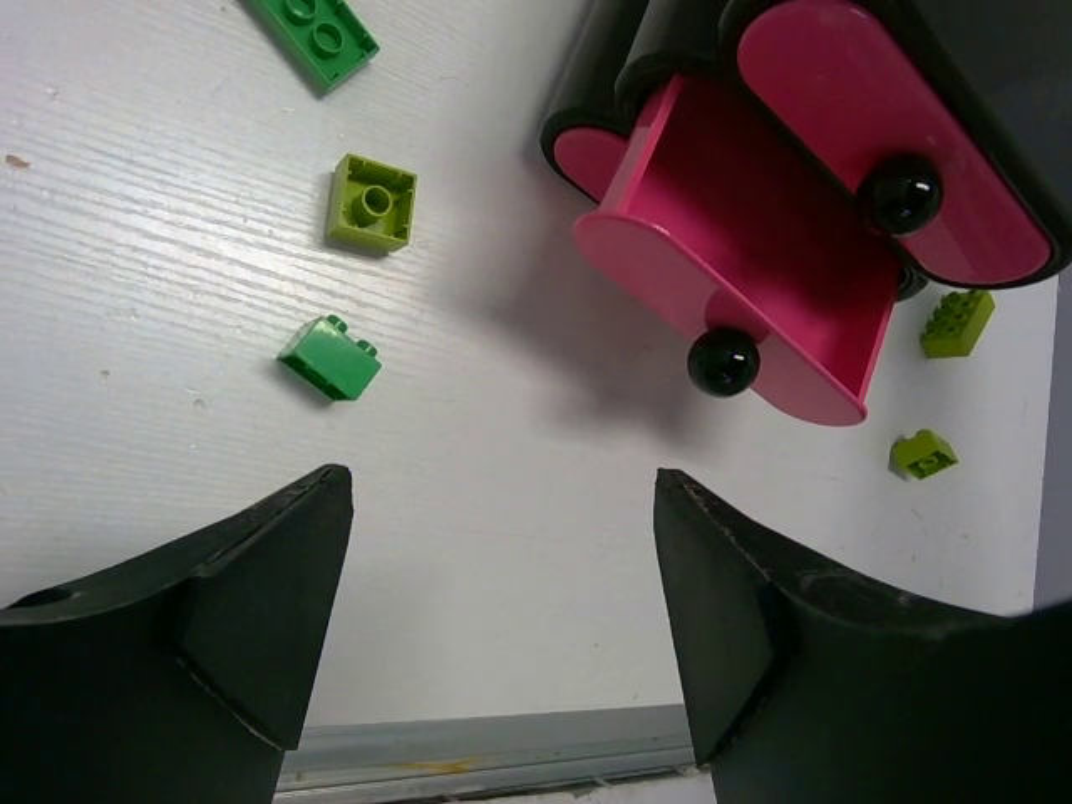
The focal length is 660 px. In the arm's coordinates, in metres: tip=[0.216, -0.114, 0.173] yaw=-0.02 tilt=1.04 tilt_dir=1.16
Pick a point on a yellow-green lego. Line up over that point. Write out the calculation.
Yellow-green lego: pixel (371, 208)
Spot straight below the gripper: (305, 458)
Offset right in the picture ≈ 0.024 m
Offset up in the picture ≈ 0.112 m
Picture right, in the arm's axes = (cos(yaw), sin(yaw)) = (cos(-0.02), sin(-0.02)) = (1.000, -0.020)
Picture up, in the arm's axes = (-sin(yaw), cos(yaw)) = (0.020, 1.000)
Move = offset right · picture right + offset up · picture up = 0.024 · (1.000, -0.020) + 0.112 · (0.020, 1.000) = (0.026, 0.112) m
New position = tip + move = (0.216, -0.114) + (0.026, 0.112) = (0.242, -0.002) m
Distance to move = √(0.026² + 0.112²) = 0.115 m
Lined up to begin with (within 0.02 m)? 0.115 ≥ 0.02, so no
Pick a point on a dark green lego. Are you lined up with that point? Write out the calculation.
Dark green lego: pixel (322, 34)
Spot straight below the gripper: (305, 458)
Offset right in the picture ≈ 0.000 m
Offset up in the picture ≈ 0.185 m
Picture right, in the arm's axes = (cos(yaw), sin(yaw)) = (cos(-0.02), sin(-0.02)) = (1.000, -0.020)
Picture up, in the arm's axes = (-sin(yaw), cos(yaw)) = (0.020, 1.000)
Move = offset right · picture right + offset up · picture up = 0.000 · (1.000, -0.020) + 0.185 · (0.020, 1.000) = (0.004, 0.185) m
New position = tip + move = (0.216, -0.114) + (0.004, 0.185) = (0.220, 0.071) m
Distance to move = √(0.004² + 0.185²) = 0.185 m
Lined up (within 0.02 m)? 0.185 ≥ 0.02, so no
